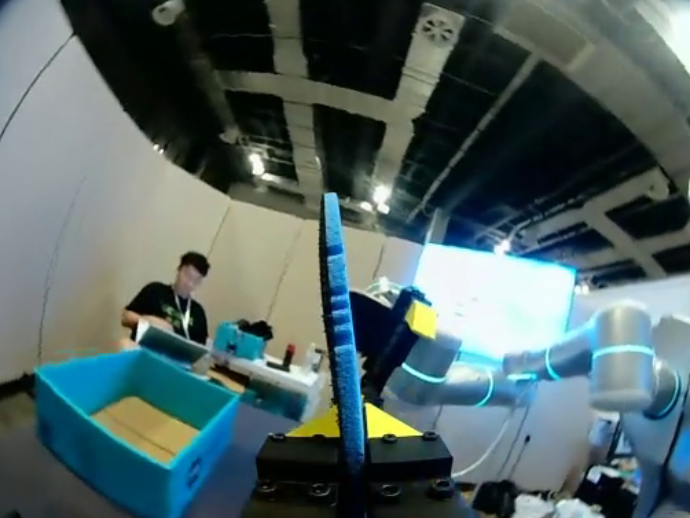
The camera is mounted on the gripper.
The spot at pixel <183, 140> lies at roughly 437.4 cm from the camera.
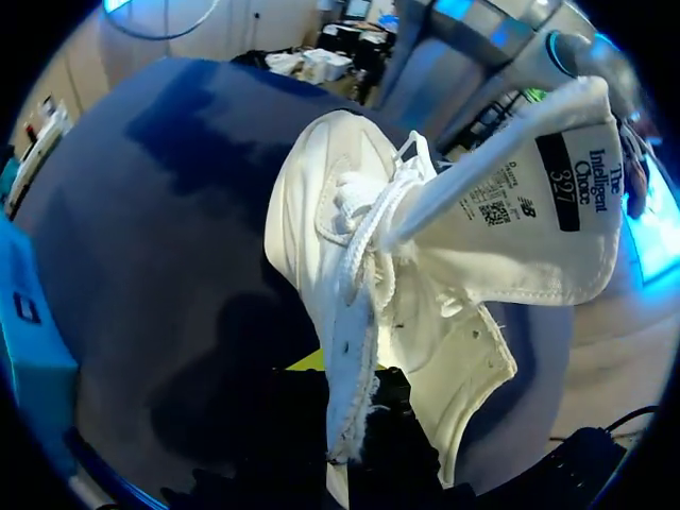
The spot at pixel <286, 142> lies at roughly 29.7 cm from the camera.
